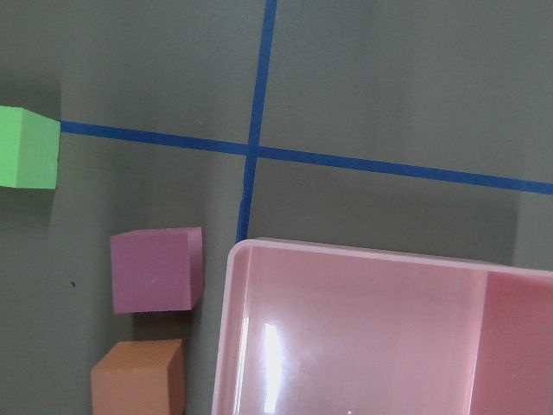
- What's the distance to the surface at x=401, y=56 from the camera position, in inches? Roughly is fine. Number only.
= 15
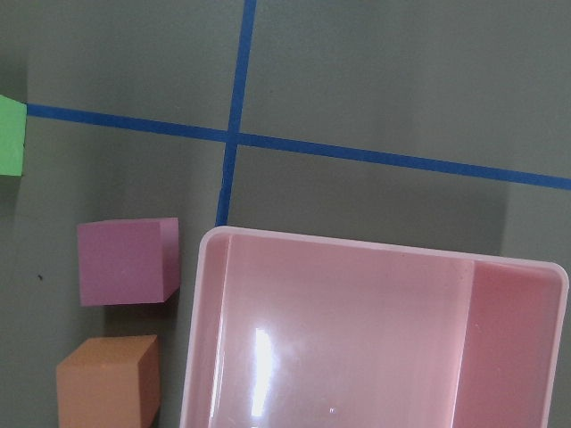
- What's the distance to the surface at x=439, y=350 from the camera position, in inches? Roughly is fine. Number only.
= 15
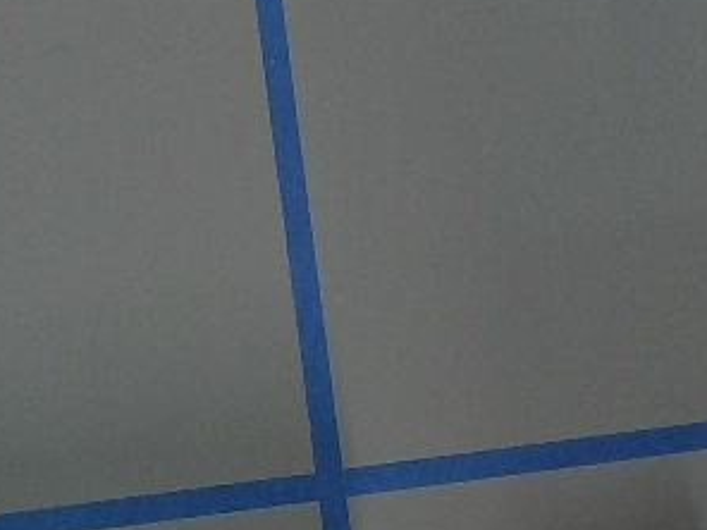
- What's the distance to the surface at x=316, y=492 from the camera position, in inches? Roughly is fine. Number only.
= 16
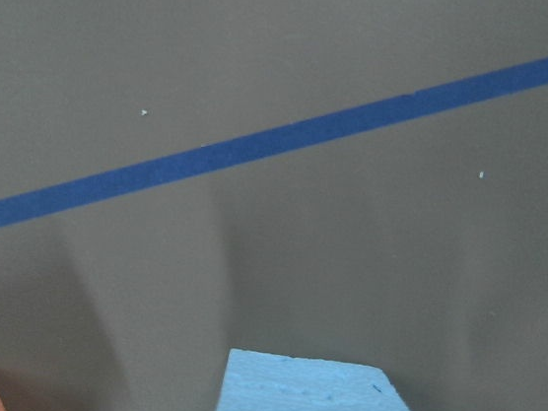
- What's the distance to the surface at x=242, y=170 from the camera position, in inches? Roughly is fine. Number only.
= 7
